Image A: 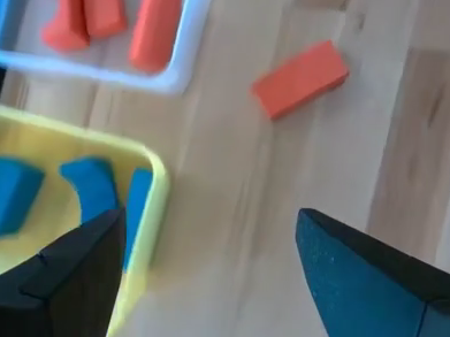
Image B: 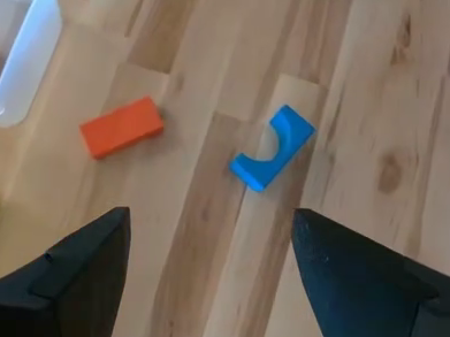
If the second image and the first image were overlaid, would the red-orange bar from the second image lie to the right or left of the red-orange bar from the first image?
left
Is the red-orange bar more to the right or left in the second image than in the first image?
left
